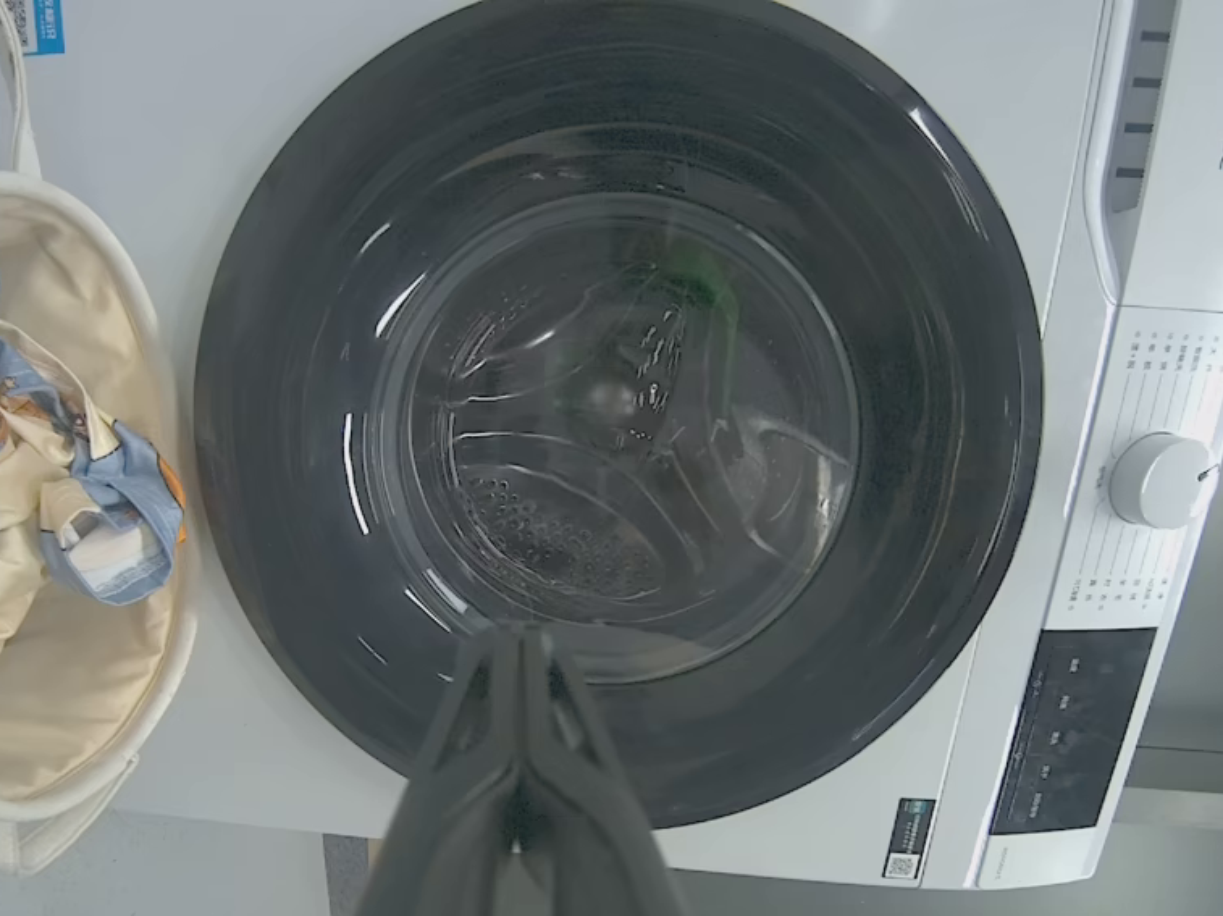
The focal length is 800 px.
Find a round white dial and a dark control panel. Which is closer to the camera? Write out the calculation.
Round white dial: pixel (1155, 479), depth ≈ 43.6 cm
Dark control panel: pixel (1071, 726), depth ≈ 50.0 cm
Depths: 43.6 < 50.0
Closer to the camera: round white dial
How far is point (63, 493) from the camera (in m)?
0.408
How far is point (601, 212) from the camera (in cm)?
46.5
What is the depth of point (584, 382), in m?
0.507
